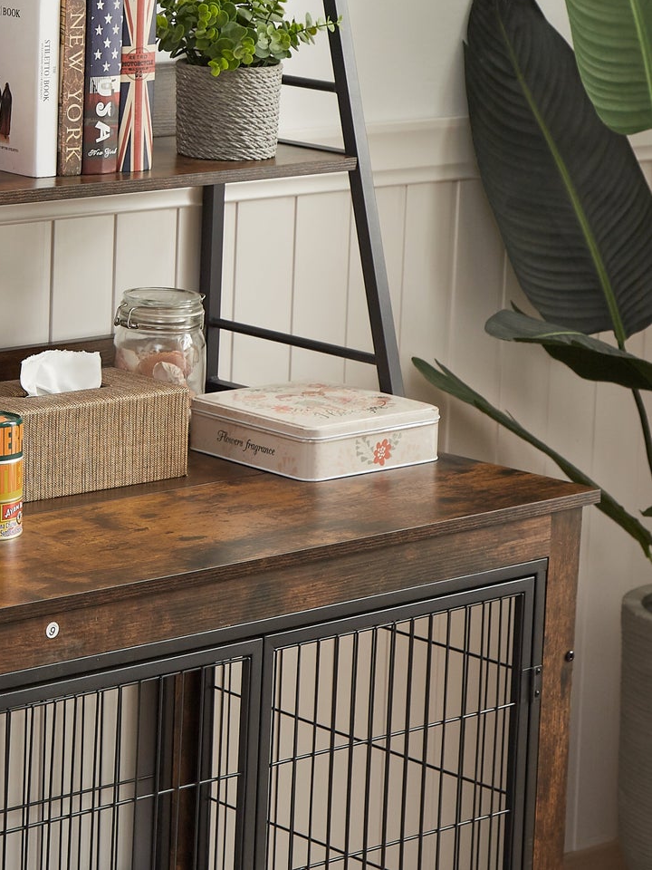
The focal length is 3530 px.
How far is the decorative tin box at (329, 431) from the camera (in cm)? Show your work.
Edges: (191, 431), (438, 431)
Real size ≈ 30.7 cm
Apparent size = 438 − 191 = 247 px
Depth = focal length × real size / apparent size = 3530 × 30.7 / 247 = 438.7 cm
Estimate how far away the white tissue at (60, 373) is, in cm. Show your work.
Edges: (19, 376), (101, 367)
Real size ≈ 9.9 cm
Apparent size = √((101 − 19)² + (376 − 367)²) = 82 px
Depth = focal length × real size / apparent size = 3530 × 9.9 / 82 = 426.2 cm
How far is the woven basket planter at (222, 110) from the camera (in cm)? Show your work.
Edges: (176, 110), (279, 110)
Real size ≈ 13.3 cm
Apparent size = 279 − 176 = 103 px
Depth = focal length × real size / apparent size = 3530 × 13.3 / 103 = 455.8 cm
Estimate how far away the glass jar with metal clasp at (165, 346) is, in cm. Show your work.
Edges: (159, 287), (159, 380)
Real size ≈ 12.0 cm
Apparent size = 380 − 287 = 93 px
Depth = focal length × real size / apparent size = 3530 × 12.0 / 93 = 455.5 cm
